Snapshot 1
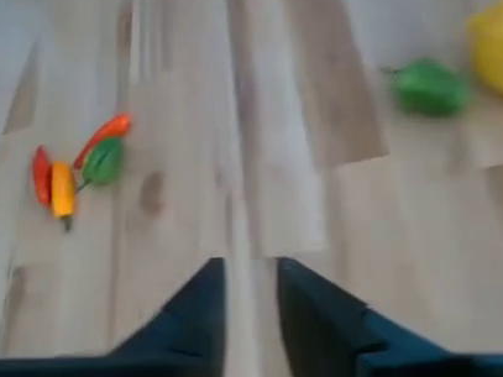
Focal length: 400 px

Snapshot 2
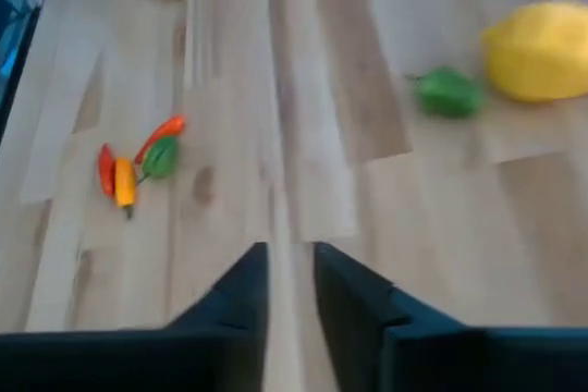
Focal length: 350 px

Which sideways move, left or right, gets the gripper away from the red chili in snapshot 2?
right

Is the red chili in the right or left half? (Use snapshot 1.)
left

